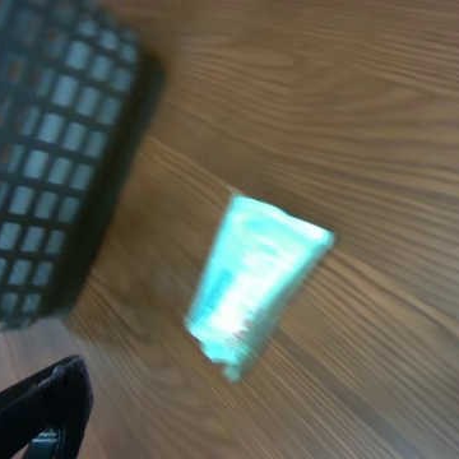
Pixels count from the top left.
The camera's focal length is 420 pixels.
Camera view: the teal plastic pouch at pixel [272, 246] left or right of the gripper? left
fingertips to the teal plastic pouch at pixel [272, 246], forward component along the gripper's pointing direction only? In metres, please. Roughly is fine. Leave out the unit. 0.19
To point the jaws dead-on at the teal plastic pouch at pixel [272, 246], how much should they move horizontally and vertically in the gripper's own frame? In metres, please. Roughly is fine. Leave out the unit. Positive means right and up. (-0.01, -0.06)
